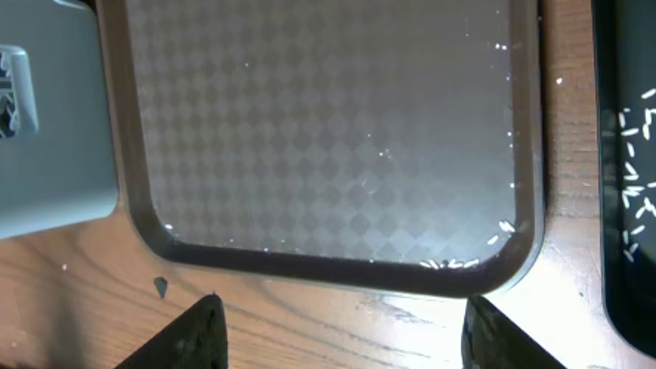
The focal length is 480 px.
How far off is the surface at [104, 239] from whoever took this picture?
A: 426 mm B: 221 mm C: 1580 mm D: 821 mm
A
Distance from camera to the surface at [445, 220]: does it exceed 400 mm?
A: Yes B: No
B
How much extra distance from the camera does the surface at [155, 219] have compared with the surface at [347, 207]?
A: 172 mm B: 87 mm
B
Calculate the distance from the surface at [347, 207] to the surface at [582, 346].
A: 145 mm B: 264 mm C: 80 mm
A
